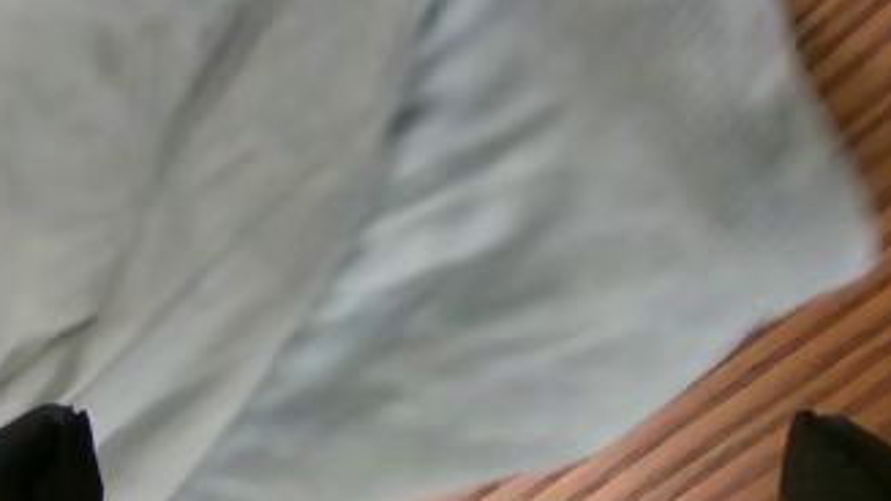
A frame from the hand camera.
For the fingers to line up with the cloth at x=164, y=118, the hand should shift 0.06 m left.
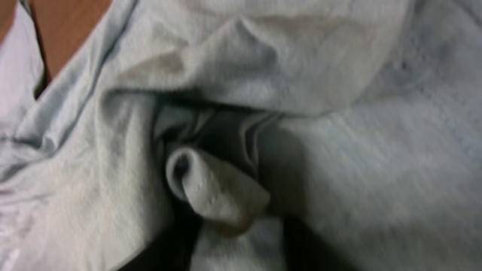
For the fingers to line up with the cloth at x=181, y=71, the hand should shift 0.02 m left.
